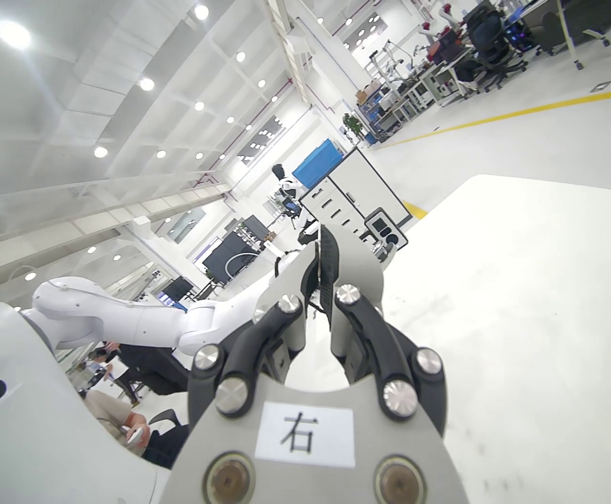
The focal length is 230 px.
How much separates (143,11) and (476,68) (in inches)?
181.38

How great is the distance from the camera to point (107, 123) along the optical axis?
9.813ft

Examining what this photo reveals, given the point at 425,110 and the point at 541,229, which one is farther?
the point at 425,110

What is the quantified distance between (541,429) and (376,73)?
6667 millimetres

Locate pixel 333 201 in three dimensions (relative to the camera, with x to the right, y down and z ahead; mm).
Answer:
(202, -345, 2163)

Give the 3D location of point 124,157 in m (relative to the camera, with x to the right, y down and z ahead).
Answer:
(-3.263, -1.372, 3.686)

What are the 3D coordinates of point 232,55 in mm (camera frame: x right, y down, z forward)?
(-1440, -3212, 3872)

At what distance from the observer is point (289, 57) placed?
473.5cm

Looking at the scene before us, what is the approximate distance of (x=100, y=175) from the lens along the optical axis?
3535mm

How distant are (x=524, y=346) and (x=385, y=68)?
6456mm

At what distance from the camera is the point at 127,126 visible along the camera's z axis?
10.841 feet

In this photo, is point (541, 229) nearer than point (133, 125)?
Yes

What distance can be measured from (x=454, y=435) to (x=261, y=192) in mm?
6185

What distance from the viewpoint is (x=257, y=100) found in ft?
18.197

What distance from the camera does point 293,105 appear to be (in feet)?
19.627

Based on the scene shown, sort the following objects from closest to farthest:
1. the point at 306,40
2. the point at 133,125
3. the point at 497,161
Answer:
the point at 497,161, the point at 133,125, the point at 306,40

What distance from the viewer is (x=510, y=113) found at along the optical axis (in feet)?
7.450

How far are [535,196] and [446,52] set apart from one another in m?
4.720

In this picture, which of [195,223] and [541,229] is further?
[195,223]

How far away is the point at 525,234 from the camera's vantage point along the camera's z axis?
350 millimetres

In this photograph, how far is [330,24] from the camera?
5.035 meters

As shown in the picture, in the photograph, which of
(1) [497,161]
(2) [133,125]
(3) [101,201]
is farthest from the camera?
(3) [101,201]

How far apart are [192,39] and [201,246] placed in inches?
171.22
